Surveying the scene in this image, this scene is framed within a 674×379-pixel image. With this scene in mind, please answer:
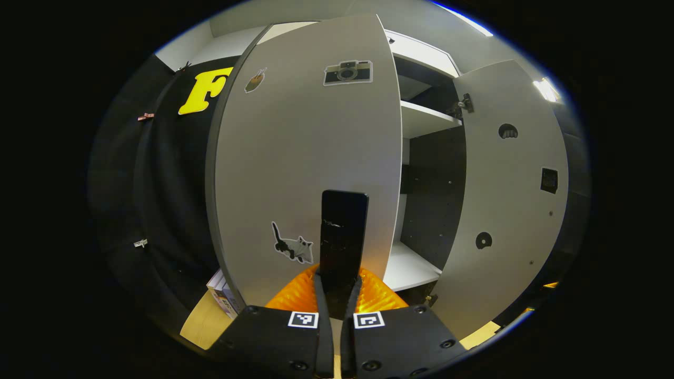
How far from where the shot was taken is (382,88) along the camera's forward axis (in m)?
0.121

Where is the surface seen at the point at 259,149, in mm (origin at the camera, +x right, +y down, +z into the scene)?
(-71, -44, 140)

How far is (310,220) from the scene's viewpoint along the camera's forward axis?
0.468 feet

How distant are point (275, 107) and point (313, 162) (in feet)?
0.247

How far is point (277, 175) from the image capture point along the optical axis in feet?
0.457

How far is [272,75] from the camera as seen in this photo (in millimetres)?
130

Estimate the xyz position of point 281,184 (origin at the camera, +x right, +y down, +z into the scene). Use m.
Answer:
(-0.047, -0.007, 0.140)

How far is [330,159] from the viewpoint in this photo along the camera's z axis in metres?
0.132

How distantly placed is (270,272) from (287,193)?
10.4 centimetres

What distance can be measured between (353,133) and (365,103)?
3.4cm

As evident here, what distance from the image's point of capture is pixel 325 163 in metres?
0.133

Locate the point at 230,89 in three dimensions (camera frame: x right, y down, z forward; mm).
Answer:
(-128, -142, 138)

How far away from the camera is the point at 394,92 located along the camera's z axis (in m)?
0.119

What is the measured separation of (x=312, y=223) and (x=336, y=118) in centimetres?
10.3

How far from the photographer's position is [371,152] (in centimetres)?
12.8

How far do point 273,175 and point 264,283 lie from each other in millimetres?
145

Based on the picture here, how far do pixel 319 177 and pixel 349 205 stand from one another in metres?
0.047

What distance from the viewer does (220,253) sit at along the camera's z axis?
16.0 cm
